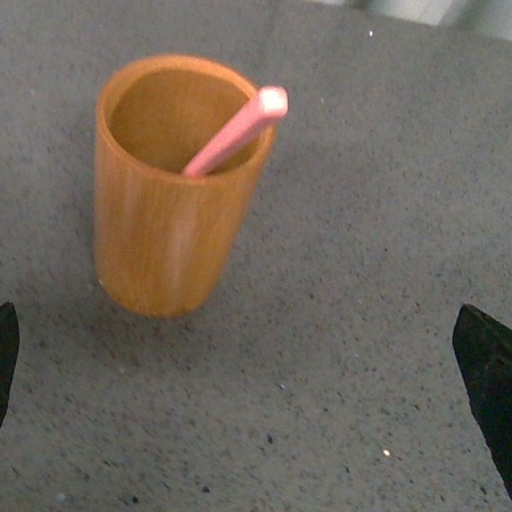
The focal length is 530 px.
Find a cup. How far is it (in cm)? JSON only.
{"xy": [166, 226], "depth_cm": 22.6}
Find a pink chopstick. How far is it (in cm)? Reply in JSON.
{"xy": [267, 108], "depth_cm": 13.5}
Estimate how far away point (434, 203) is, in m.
0.401
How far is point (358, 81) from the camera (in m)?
0.482
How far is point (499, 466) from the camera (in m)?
0.087
